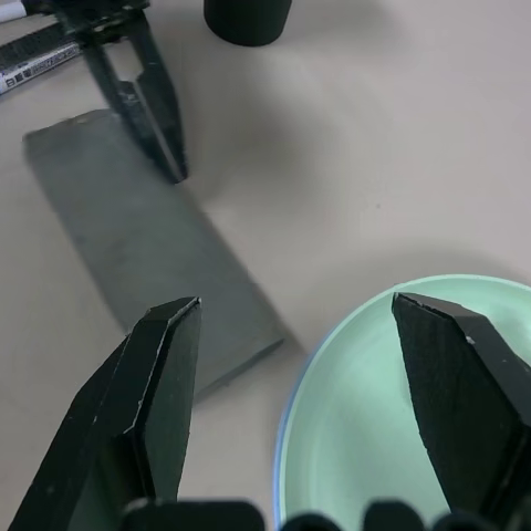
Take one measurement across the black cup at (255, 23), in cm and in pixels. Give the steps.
Real size ≈ 4.8 cm
Opposite edges: (207, 23), (284, 23)
Size in pixels = 284 - 207 = 77 px
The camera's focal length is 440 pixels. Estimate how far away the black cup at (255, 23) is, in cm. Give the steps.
Distance from the camera = focal length × real size / size in pixels = 440 × 4.8 / 77 = 27.4 cm
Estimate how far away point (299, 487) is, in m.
0.17
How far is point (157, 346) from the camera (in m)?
0.07
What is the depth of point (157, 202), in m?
0.21
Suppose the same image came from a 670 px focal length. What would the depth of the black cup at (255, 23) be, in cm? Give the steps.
Distance from the camera = focal length × real size / size in pixels = 670 × 4.8 / 77 = 41.8 cm
